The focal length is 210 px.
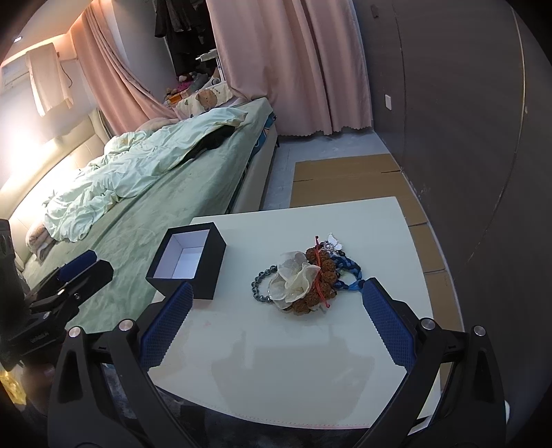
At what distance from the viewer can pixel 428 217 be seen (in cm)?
80.5

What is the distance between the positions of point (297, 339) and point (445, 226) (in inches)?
30.54

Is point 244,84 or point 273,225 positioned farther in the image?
point 244,84

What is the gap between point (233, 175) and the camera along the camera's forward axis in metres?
0.750

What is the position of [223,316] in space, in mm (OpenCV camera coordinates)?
(-77, 139, 280)

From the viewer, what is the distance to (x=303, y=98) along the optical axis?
55.55 inches

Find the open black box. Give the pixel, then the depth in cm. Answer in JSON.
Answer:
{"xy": [188, 264], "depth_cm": 36.9}

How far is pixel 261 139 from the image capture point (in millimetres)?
1159

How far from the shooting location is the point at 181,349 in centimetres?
24.8

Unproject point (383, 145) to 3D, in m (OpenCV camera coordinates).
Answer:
(0.793, -0.563, 1.364)

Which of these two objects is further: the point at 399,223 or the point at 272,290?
the point at 399,223

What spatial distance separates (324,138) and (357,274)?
161.1 cm

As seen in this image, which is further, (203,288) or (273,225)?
(273,225)

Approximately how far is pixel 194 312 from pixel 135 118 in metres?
2.278

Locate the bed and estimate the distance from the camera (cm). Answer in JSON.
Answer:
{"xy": [145, 221], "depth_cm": 54.1}

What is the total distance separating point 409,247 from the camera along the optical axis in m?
0.274

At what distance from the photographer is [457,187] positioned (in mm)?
530

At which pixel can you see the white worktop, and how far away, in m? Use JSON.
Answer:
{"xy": [276, 362], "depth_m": 0.216}

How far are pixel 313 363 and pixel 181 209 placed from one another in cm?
48.8

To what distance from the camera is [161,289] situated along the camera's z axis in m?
0.301
